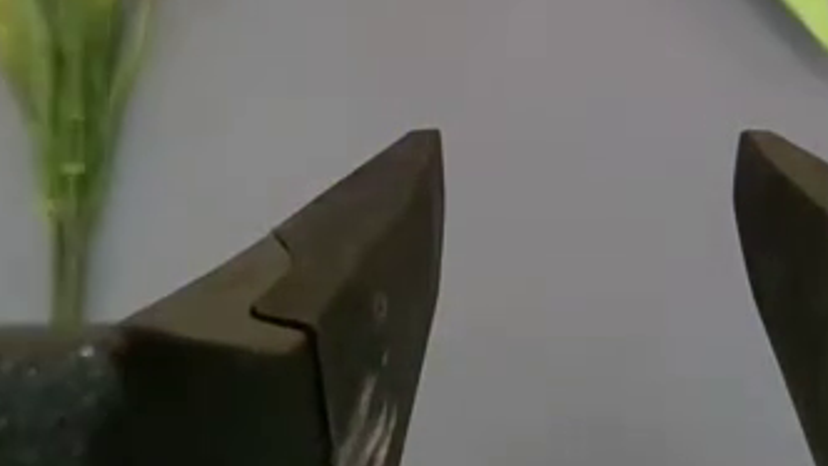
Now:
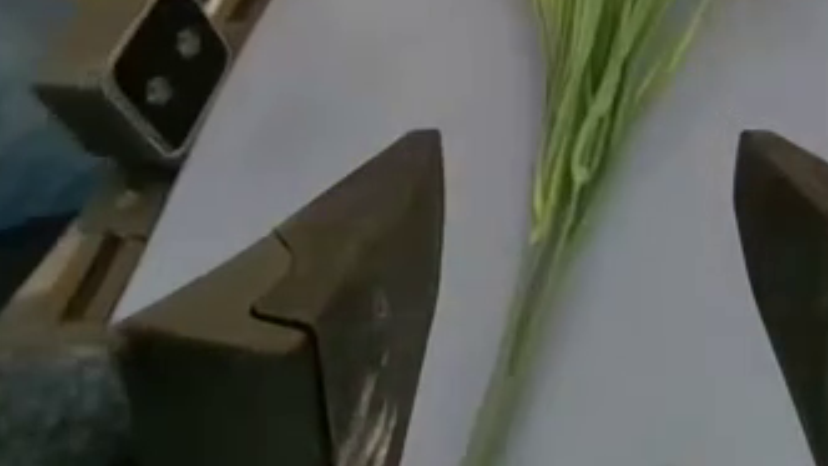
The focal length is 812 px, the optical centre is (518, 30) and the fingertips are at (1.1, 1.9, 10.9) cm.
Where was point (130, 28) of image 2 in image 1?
out of view
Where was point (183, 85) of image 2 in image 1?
out of view
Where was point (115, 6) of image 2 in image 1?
out of view
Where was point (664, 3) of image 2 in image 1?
[106, 20]
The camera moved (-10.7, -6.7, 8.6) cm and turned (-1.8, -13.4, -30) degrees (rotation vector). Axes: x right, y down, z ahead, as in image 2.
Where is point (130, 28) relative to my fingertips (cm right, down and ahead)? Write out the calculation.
Match in image 1: out of view, so can't triangulate
Estimated depth ≈ 21.4 cm
Right of the camera = (x - centre x) * depth / focal length = (130 - 518) * 21.4 / 812 = -10.2 cm
Down from the camera = (y - centre y) * depth / focal length = (28 - 30) * 21.4 / 812 = -0.1 cm
From the fingertips = (right, down, depth) - fingertips = (-10.2, -0.1, 21.4) - (1.1, 1.9, 10.9) = (-11.3, -2.0, 10.5) cm
Is that point where the fingertips would close? no
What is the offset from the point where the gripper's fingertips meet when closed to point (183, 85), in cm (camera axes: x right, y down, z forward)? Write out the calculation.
Match in image 1: out of view, so can't triangulate
Estimated depth ≈ 23.7 cm
Right of the camera = (x - centre x) * depth / focal length = (183 - 518) * 23.7 / 812 = -9.8 cm
Down from the camera = (y - centre y) * depth / focal length = (85 - 30) * 23.7 / 812 = 1.6 cm
From the fingertips = (right, down, depth) - fingertips = (-9.8, 1.6, 23.7) - (1.1, 1.9, 10.9) = (-10.9, -0.3, 12.8) cm
Is that point where the fingertips would close? no
